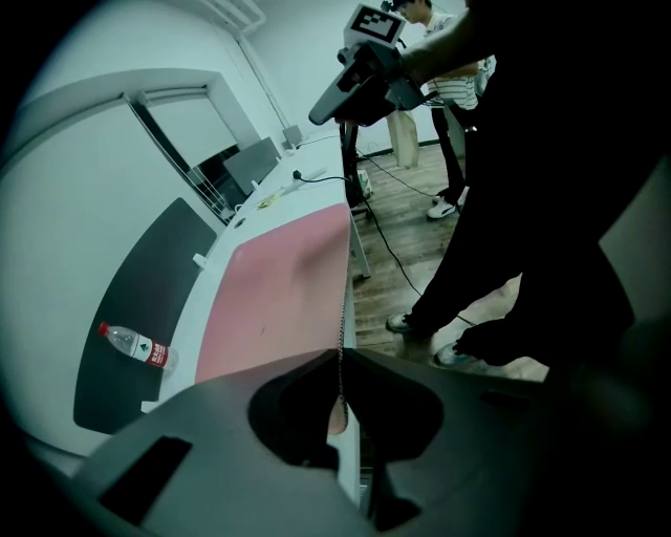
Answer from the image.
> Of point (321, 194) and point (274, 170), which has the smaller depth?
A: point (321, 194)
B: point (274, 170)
A
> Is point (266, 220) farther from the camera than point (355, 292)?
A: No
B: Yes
A
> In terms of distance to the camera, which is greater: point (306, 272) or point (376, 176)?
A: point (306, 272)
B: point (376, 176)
B
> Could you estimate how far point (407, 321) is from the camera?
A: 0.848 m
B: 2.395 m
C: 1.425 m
A
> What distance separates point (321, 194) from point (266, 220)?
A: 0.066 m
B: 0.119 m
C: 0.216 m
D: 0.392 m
C
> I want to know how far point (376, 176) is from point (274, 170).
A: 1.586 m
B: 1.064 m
A
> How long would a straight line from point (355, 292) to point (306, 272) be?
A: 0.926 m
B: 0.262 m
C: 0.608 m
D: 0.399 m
A
